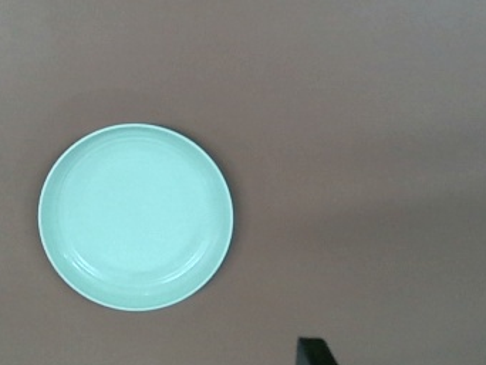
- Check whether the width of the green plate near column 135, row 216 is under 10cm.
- no
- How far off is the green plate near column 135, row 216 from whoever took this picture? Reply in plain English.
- The depth of the green plate near column 135, row 216 is 58.1cm.
